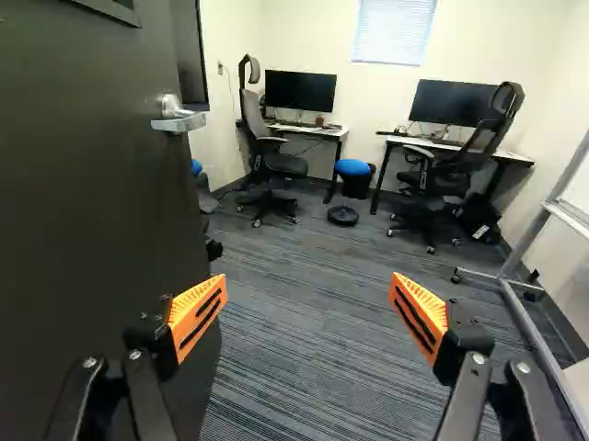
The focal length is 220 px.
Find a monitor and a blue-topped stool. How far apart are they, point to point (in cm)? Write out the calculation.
Monitor: pixel (304, 91), depth ≈ 240.0 cm
Blue-topped stool: pixel (356, 174), depth ≈ 187.8 cm
Gap in the image plane ≈ 114.0 cm
Depth gap = 240.0 - 187.8 = 52.2 cm
Straight-line distance = sqrt(gap in the image plane^2 + depth gap^2) = sqrt(114.0^2 + 52.2^2) = 125.4 cm
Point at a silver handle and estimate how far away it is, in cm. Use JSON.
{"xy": [179, 119], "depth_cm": 44.0}
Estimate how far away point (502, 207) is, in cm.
209.5
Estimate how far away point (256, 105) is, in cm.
191.5
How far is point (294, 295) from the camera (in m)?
1.365
